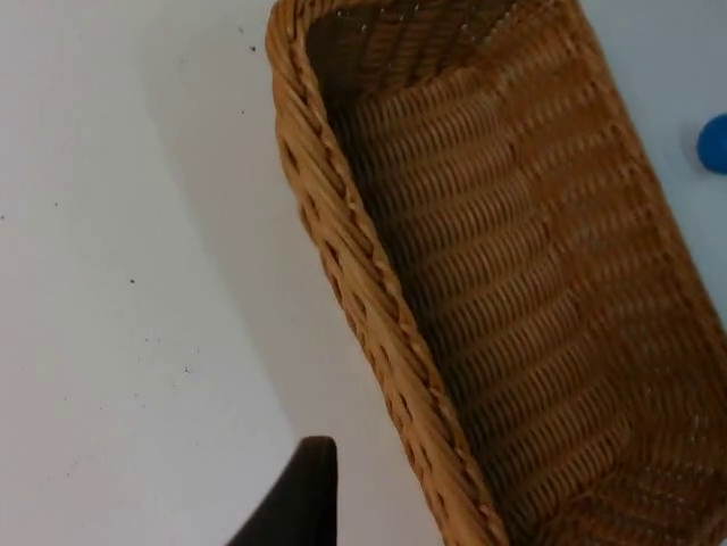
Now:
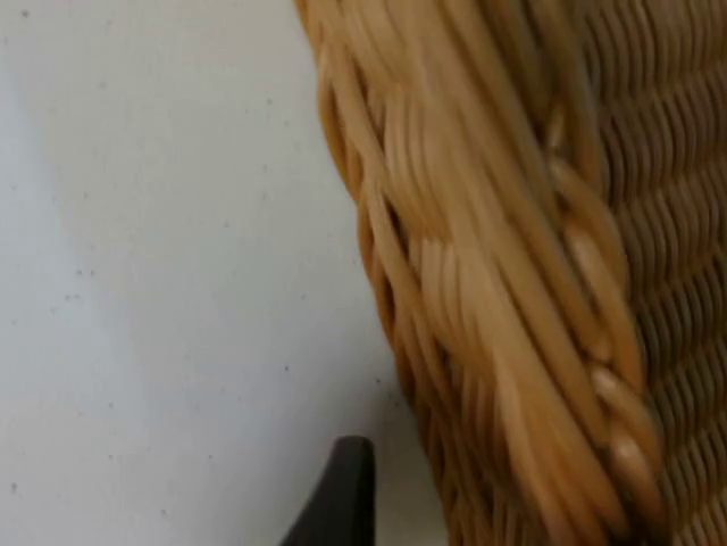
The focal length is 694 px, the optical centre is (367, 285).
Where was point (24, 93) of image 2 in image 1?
[196, 214]
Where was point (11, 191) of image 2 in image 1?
[194, 248]
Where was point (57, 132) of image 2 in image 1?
[208, 227]
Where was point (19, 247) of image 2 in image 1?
[197, 267]
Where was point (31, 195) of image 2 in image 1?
[200, 249]
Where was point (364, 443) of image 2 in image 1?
on the gripper
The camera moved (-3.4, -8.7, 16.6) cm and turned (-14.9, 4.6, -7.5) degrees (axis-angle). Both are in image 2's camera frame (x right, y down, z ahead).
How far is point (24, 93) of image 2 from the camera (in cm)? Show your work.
Match in image 1: (196, 214)
Lens distortion: small
Corrected for the turn = (196, 214) rotated by (14.9, -4.6, 7.5) degrees = (146, -10)
Shift in x = 146 - 24 = 122 px
Pixels from centre = 146 - 367 = -221 px
Depth = (focal length * move right - pixels from centre * move ahead) / shift = (694 * (-3.4) - (-221) * 16.6) / 122 = (-2359.6 - (-3668.6)) / 122 = 1309 / 122 = 10.7 cm
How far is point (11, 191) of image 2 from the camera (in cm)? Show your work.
Match in image 1: (194, 248)
Lens distortion: small
Corrected for the turn = (194, 248) rotated by (14.9, -4.6, 7.5) degrees = (141, 29)
Shift in y = 29 - 191 = -162 px
Pixels from centre = 29 - 285 = -256 px
Depth = (focal length * move down - pixels from centre * move ahead) / shift = (694 * (-8.7) - (-256) * 16.6) / (-162) = (-6037.8 - (-4249.6)) / (-162) = -1788.2 / (-162) = 11.0 cm
